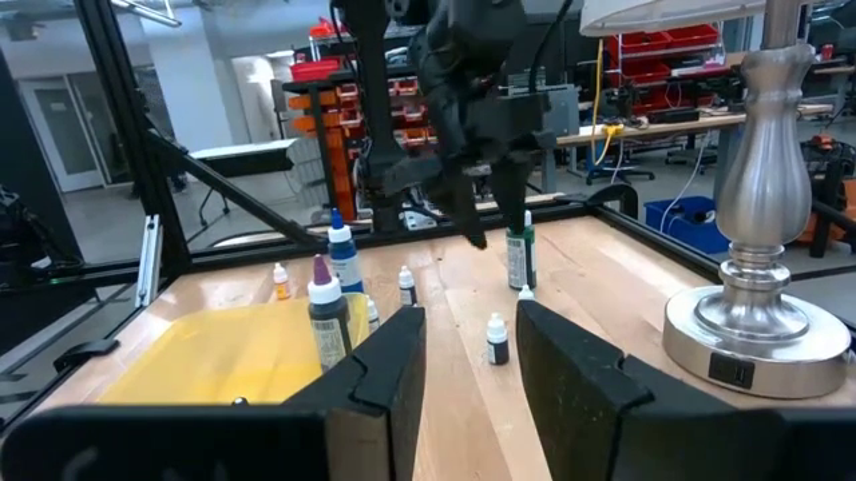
1. How far should you strafe to line up with the white cap at (498, 333)?
right: 1.9 inches
2. Is the white cap at (498, 333) beyond where the jaws end up after a 4.5 inches advance along their pointing direction? True or false?
true
3. Along the viewing direction, how far away is the green bottle?
20.1 inches
4. gripper to the green bottle: go left or go right?
right
